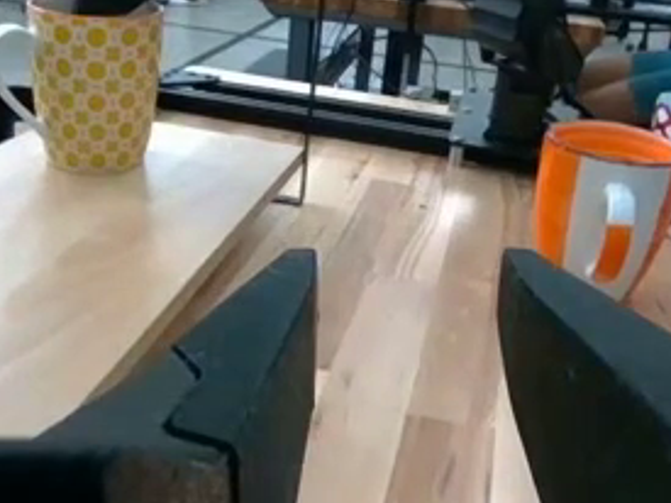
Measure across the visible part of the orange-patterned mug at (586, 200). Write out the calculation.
Real size ≈ 8.0 cm
Edges: (538, 184), (665, 226)
Apparent size = √((665 − 538)² + (226 − 184)²) = 134 px
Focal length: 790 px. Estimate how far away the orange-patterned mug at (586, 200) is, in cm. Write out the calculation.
Distance = focal length × real size ÷ apparent size = 790 × 8.0 ÷ 134 = 47.2 cm
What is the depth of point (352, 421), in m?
0.382
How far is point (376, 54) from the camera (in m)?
2.157
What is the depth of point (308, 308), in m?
0.090
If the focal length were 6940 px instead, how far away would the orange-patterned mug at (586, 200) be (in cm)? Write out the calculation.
Distance = focal length × real size ÷ apparent size = 6940 × 8.0 ÷ 134 = 414.3 cm
